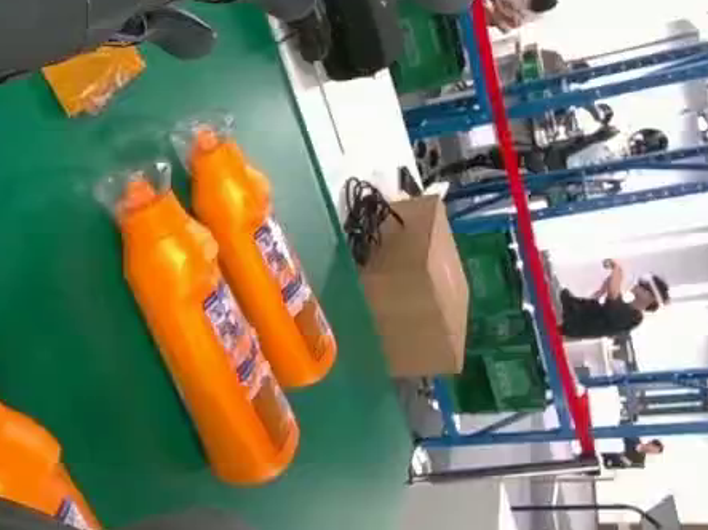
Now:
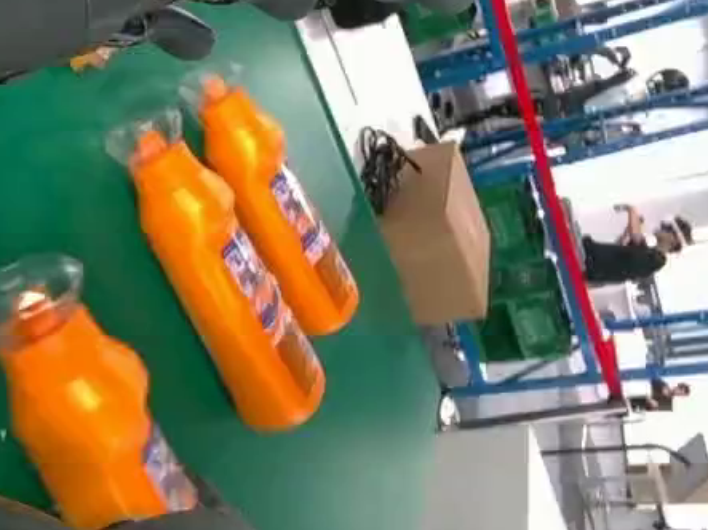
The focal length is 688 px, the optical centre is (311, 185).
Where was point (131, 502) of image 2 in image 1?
out of view
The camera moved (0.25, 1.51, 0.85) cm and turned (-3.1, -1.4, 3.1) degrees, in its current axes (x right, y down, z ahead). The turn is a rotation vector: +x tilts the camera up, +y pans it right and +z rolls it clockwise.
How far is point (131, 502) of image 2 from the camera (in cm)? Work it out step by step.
Same point in image 1: out of view, so can't triangulate
Estimated depth: about 37.4 cm
